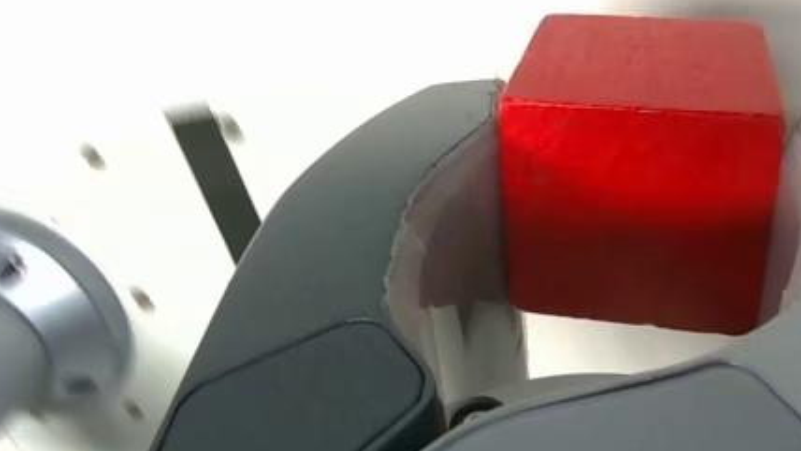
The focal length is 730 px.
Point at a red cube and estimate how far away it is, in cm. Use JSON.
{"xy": [640, 128], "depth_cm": 10.1}
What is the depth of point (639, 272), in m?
0.111
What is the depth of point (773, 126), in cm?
9.8
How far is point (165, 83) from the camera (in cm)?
26.1
